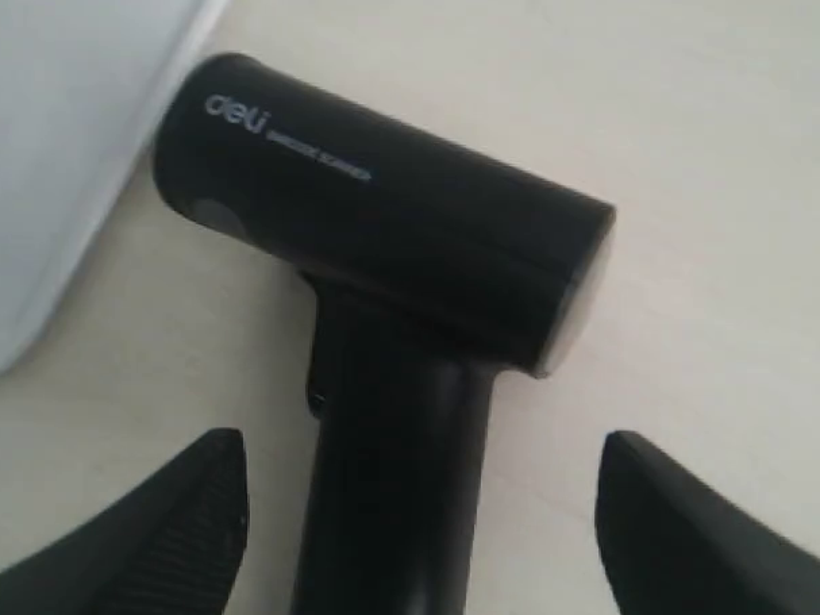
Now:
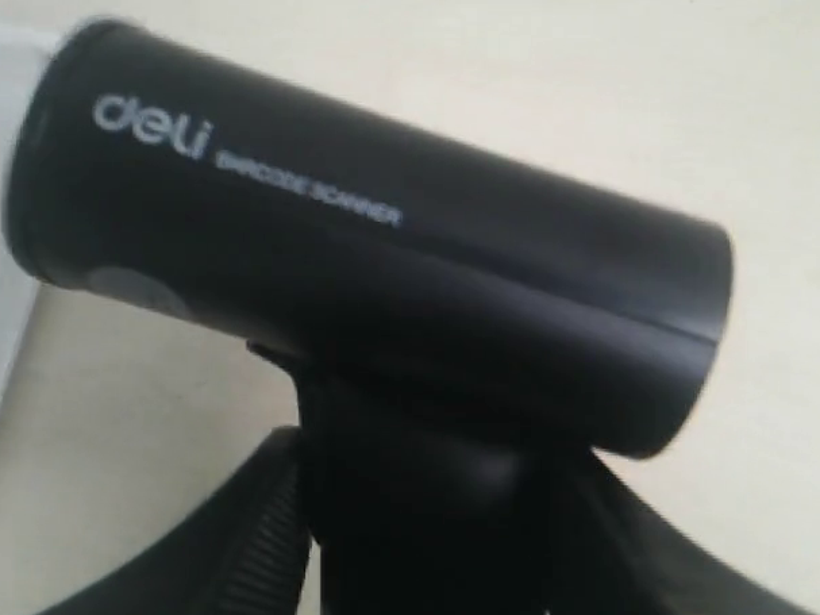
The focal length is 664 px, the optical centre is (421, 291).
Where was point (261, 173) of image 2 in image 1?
moved
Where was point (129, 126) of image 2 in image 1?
moved
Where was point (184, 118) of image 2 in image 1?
moved
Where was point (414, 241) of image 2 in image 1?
moved
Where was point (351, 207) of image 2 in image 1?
moved
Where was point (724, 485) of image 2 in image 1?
[801, 433]
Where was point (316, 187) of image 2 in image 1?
moved
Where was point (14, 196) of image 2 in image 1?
moved
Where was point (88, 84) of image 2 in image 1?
moved
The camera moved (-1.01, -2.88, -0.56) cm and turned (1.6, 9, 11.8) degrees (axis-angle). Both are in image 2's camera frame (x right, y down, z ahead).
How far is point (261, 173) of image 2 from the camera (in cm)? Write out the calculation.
In image 1: it moved, so can't triangulate
Estimated depth ≈ 8.7 cm
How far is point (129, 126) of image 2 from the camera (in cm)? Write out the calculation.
In image 1: it moved, so can't triangulate
Estimated depth ≈ 8.6 cm
